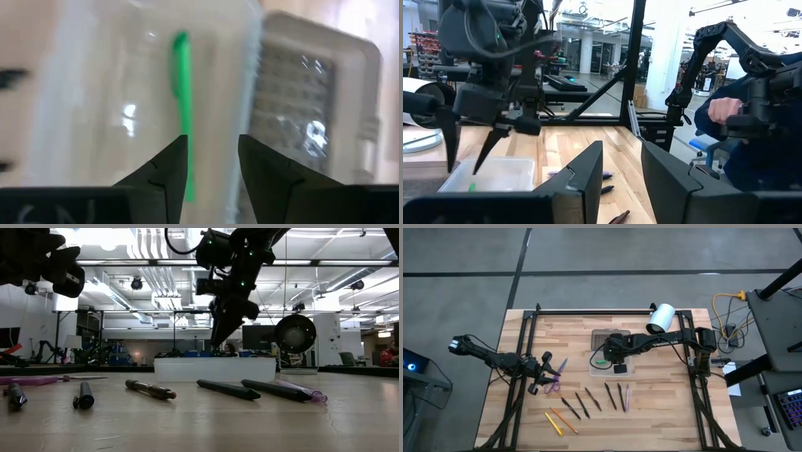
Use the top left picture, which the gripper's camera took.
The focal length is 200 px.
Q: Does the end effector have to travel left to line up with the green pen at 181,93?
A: yes
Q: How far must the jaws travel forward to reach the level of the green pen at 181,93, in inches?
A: 2.5 inches
